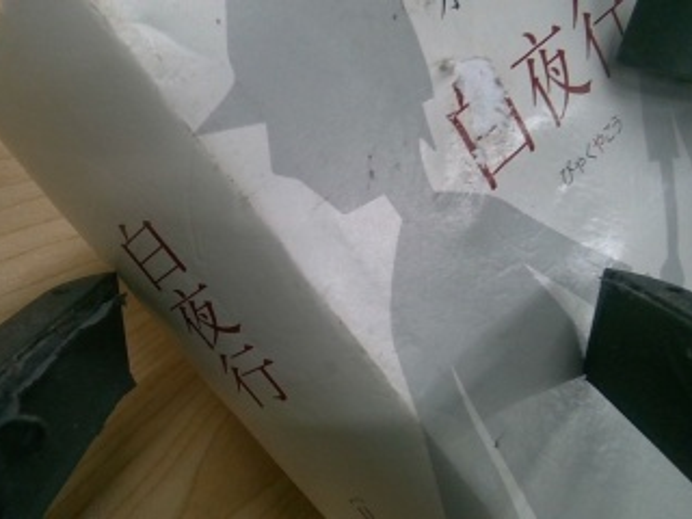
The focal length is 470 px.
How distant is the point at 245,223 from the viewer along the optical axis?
6.3cm

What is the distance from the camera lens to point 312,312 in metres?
0.066

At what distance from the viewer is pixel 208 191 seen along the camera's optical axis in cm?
6.2

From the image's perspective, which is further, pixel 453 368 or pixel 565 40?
pixel 565 40

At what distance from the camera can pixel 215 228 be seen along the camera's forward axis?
2.52 inches

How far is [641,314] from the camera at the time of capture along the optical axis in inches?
3.08

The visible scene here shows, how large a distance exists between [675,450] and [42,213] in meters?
0.165

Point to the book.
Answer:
(366, 217)

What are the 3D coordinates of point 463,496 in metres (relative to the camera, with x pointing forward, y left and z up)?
(0.084, -0.020, -0.041)

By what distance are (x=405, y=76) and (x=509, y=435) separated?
0.207 feet

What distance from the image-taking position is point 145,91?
0.191 feet

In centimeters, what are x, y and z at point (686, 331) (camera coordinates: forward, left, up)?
(7.1, -4.8, -1.0)

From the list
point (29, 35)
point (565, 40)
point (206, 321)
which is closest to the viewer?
point (29, 35)

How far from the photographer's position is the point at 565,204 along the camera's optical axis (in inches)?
3.92

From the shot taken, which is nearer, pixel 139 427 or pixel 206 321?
pixel 206 321

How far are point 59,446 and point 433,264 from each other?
62 millimetres

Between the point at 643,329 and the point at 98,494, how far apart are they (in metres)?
0.117

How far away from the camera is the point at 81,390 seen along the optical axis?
68mm
